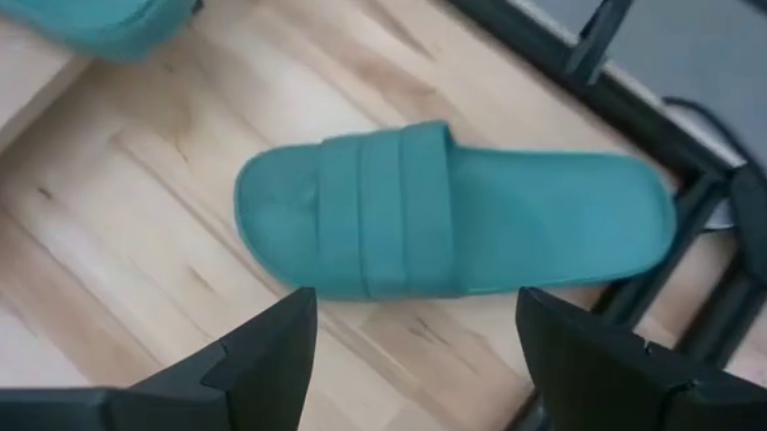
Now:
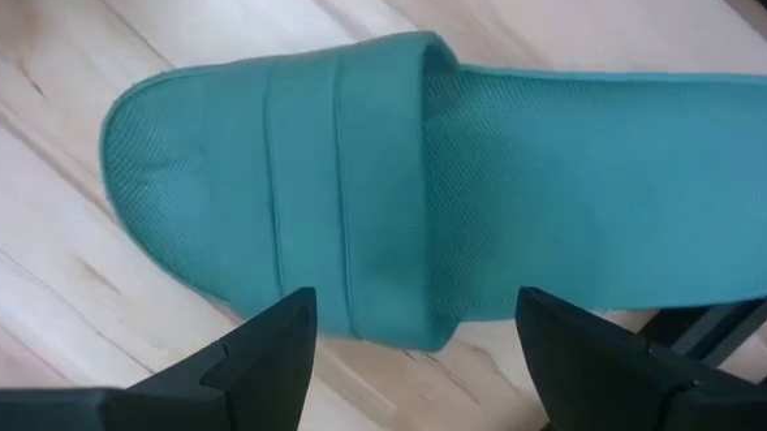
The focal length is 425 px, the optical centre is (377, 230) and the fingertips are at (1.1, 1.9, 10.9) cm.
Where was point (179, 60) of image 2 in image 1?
[277, 141]
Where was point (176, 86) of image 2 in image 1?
[286, 154]
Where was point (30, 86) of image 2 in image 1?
[180, 157]
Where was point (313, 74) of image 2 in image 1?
[386, 145]
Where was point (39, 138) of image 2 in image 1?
[179, 189]
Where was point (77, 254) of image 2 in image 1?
[189, 264]
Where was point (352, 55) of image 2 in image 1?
[406, 133]
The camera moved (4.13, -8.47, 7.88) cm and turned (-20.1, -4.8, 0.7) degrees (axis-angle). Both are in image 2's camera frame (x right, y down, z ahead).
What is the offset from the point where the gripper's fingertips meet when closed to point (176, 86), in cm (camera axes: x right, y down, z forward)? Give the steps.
Same point in image 1: (286, 154)
Lens distortion: small
Corrected for the turn = (286, 154) rotated by (20.1, 4.8, -0.7) degrees = (311, -14)
Shift in x = 311 - 176 = 135 px
Pixels from centre = 311 - 377 = -66 px
Depth = (focal length * move right - pixels from centre * move ahead) / shift = (425 * 4.13 - (-66) * 7.88) / 135 = (1755.25 - (-520.08)) / 135 = 2275.33 / 135 = 16.9 cm
Right of the camera = (x - centre x) * depth / focal length = (176 - 377) * 16.9 / 425 = -8.0 cm
Down from the camera = (y - centre y) * depth / focal length = (86 - 230) * 16.9 / 425 = -5.7 cm
Offset = (right, down, depth) - fingertips = (-8.0, -5.7, 16.9) - (1.1, 1.9, 10.9) = (-9.1, -7.6, 6.0) cm
Between the fingers? no
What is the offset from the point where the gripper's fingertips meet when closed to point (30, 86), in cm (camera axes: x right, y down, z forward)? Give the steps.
Same point in image 1: (180, 157)
Lens distortion: small
Corrected for the turn = (180, 157) rotated by (20.1, 4.8, -0.7) degrees = (198, -5)
Shift in x = 198 - 30 = 168 px
Pixels from centre = 198 - 377 = -179 px
Depth = (focal length * move right - pixels from centre * move ahead) / shift = (425 * 4.13 - (-179) * 7.88) / 168 = (1755.25 - (-1410.52)) / 168 = 3165.77 / 168 = 18.8 cm
Right of the camera ≈ -15.6 cm
Down from the camera ≈ -6.5 cm
Offset = (right, down, depth) - fingertips = (-15.6, -6.5, 18.8) - (1.1, 1.9, 10.9) = (-16.7, -8.4, 7.9) cm
Between the fingers? no
